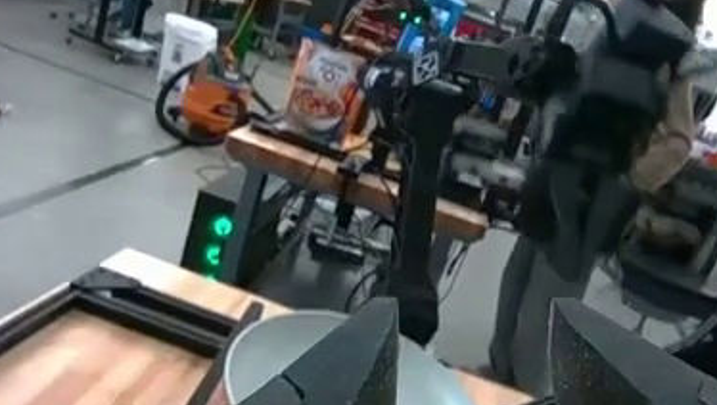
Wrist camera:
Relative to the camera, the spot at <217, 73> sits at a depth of 479.9 centimetres.
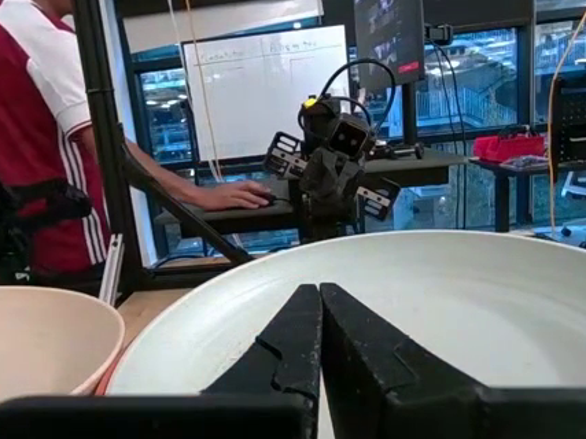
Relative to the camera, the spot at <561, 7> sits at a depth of 348.9 centimetres.
